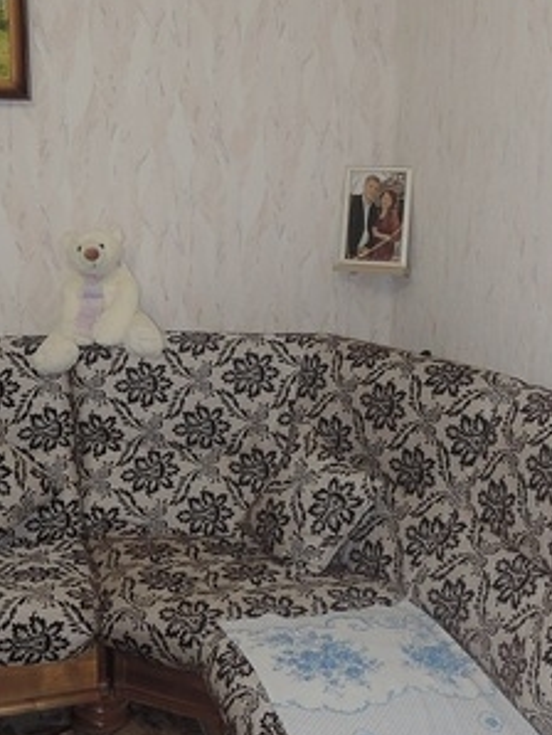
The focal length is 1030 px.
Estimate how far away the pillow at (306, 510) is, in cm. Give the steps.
Edge pixels: (352, 461), (273, 558)
Real size ≈ 32.5 cm
Apparent size = √((352 - 273)² + (558 - 461)²) = 125 px
Depth = focal length · real size / apparent size = 1030 · 32.5 / 125 = 267.8 cm
